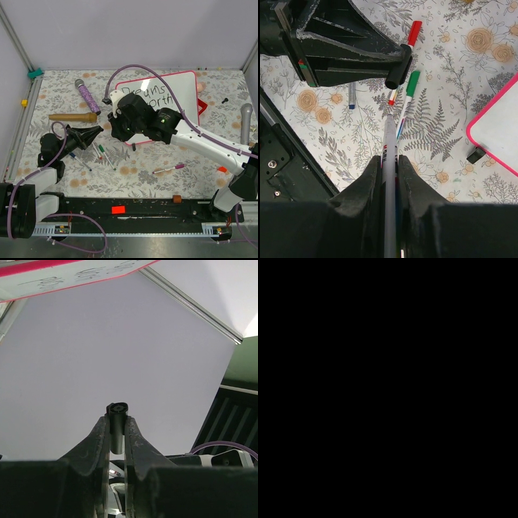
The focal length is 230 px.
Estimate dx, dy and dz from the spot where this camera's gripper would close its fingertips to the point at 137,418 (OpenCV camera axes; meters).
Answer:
(0.043, 0.109, 0.854)

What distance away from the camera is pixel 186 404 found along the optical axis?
1081 mm

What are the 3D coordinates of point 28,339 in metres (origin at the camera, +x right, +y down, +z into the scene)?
(-0.357, -0.176, 0.803)

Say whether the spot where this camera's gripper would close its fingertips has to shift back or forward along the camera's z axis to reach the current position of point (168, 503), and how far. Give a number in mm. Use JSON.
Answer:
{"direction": "back", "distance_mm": 117}

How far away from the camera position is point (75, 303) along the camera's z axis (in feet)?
2.768

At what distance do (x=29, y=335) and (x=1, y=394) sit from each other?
9.15 inches

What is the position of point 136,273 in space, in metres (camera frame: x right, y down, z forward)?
(0.027, -0.454, 0.910)

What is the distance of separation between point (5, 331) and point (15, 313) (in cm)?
6.3

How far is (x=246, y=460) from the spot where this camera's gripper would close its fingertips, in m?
0.203

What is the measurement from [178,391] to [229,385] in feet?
4.954

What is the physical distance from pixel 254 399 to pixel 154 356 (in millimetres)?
1502

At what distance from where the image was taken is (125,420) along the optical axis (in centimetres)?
13.1

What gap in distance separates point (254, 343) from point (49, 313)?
1.333 meters

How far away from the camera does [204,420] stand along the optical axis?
113.5 cm

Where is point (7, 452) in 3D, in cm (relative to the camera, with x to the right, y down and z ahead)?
(-44.9, 23.6, 83.1)

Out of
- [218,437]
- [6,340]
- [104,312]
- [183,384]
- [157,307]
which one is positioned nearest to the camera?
[6,340]

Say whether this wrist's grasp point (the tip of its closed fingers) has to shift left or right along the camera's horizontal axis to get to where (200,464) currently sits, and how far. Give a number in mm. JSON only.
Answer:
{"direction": "right", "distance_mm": 95}

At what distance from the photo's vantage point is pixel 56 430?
2.899 feet

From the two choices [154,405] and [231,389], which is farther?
[231,389]

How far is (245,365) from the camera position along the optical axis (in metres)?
1.911

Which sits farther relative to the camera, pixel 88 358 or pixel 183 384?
pixel 183 384

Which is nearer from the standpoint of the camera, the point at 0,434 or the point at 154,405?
the point at 0,434

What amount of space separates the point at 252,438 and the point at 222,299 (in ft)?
4.899

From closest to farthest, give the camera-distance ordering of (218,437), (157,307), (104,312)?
(104,312) < (157,307) < (218,437)

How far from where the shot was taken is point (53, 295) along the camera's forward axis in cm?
81.2

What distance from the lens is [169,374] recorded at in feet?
3.374

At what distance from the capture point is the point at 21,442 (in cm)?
84.3
